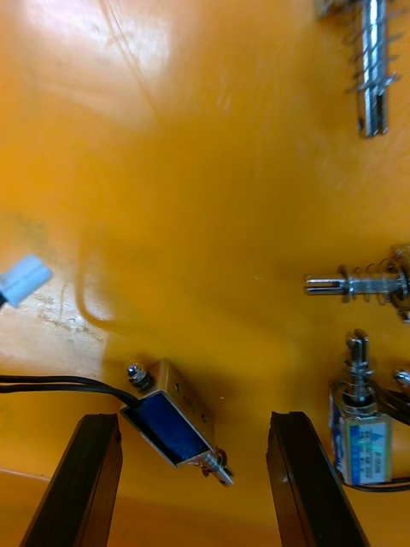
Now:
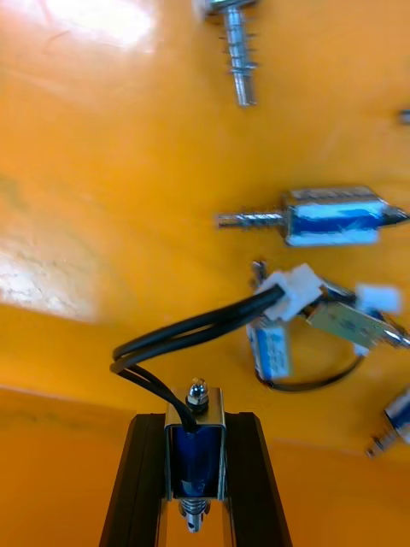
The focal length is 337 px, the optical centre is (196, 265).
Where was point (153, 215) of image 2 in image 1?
[221, 273]
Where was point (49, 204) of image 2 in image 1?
[87, 256]
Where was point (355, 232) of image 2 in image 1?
out of view
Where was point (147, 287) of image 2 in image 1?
[203, 360]
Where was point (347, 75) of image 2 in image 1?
out of view
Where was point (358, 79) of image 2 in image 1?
out of view
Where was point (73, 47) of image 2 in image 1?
[137, 53]
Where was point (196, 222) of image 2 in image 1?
[278, 284]
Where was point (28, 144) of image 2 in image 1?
[66, 180]
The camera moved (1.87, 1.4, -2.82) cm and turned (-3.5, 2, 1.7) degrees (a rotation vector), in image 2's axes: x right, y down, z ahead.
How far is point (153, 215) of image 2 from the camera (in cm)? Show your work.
In image 1: (221, 273)
Lens distortion: small
Without the rotation = (221, 273) rotated by (3.5, -2, -1.7) degrees = (209, 252)
Shift in x = 209 - 153 = 56 px
Pixels from centre = 209 - 196 = 13 px
Depth = (focal length · move right - pixels from centre · move ahead) / shift = (337 · 1.87 - 13 · (-2.82)) / 56 = (630.19 - (-36.66)) / 56 = 666.85 / 56 = 11.9 cm
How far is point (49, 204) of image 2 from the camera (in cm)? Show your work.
In image 1: (87, 256)
Lens distortion: small
Without the rotation = (87, 256) rotated by (3.5, -2, -1.7) degrees = (73, 239)
Shift in y = 239 - 204 = 35 px
Pixels from centre = 239 - 265 = -26 px
Depth = (focal length · move down - pixels from centre · move ahead) / shift = (337 · 1.4 - (-26) · (-2.82)) / 35 = (471.8 - 73.32) / 35 = 398.48 / 35 = 11.4 cm
